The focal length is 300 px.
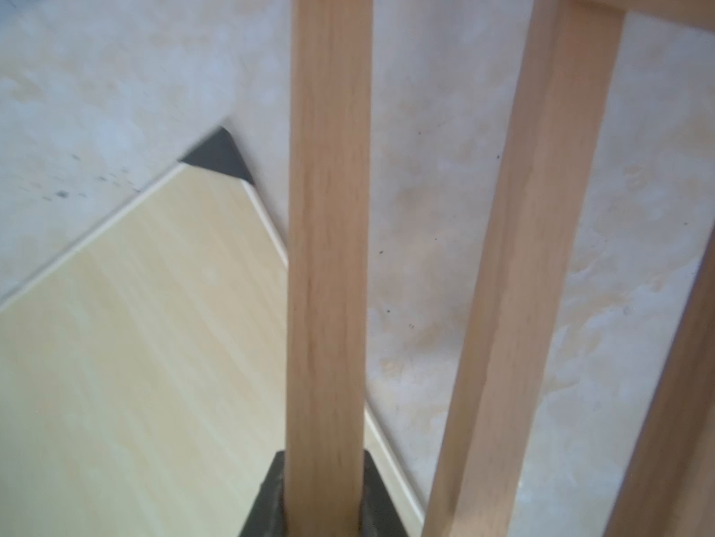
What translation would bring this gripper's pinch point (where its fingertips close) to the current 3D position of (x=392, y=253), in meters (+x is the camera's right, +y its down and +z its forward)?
(0.028, -0.062, 0.075)

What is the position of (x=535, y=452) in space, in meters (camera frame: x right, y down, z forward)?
(0.094, 0.092, 0.167)

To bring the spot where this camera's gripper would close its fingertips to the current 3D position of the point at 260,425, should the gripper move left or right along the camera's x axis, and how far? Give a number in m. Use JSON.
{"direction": "left", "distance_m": 0.048}

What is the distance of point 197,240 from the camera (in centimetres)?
16.8

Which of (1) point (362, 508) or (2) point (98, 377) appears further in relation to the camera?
(2) point (98, 377)

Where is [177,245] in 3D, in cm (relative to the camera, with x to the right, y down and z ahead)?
(-10.8, -1.3, 16.9)

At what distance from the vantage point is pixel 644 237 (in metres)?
0.162

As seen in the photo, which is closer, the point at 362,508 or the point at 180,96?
the point at 362,508

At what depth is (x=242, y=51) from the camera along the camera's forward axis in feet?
0.548

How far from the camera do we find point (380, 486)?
0.242 ft

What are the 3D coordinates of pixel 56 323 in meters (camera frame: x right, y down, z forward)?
(-0.198, 0.033, 0.174)

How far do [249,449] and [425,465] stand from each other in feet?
0.336

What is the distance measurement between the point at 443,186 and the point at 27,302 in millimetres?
272

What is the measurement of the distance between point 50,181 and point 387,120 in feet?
0.699

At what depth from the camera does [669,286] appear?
162 millimetres

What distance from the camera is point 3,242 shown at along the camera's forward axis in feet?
0.580

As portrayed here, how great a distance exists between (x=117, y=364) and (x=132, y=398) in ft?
0.073

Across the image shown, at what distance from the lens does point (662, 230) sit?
0.162 metres

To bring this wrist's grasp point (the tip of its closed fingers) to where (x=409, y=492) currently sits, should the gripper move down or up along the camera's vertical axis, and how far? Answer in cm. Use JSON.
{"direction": "down", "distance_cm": 6.1}

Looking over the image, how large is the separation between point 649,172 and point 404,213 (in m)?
0.114

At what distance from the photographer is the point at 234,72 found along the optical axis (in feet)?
0.550

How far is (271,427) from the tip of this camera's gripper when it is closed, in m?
0.092

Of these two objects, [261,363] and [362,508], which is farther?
[261,363]

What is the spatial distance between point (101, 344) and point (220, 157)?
135 mm

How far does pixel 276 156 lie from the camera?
0.549 ft
